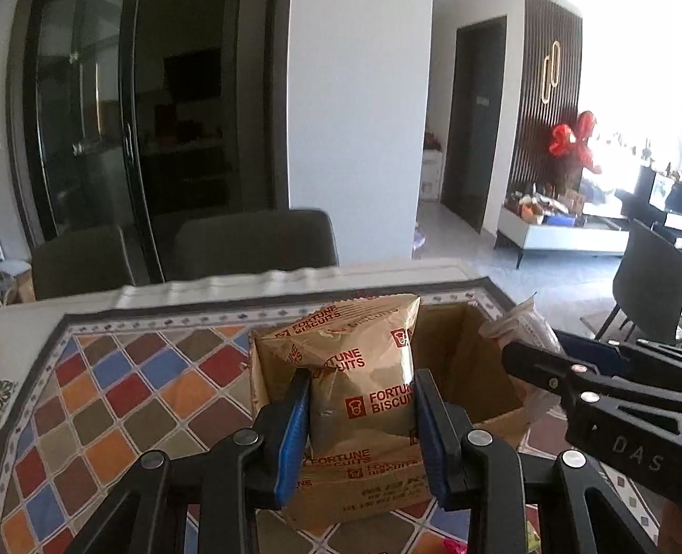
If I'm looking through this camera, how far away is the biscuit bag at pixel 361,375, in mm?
I'd estimate 104 millimetres.
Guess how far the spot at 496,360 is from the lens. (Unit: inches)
I'd estimate 11.3 inches.
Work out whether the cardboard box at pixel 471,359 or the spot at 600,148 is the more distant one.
The spot at 600,148 sits farther back.
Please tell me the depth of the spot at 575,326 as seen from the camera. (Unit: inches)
I'd estimate 63.5 inches.
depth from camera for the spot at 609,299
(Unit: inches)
Around 73.2 inches.
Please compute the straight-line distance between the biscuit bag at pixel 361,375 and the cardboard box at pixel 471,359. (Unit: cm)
approx 27.4 centimetres
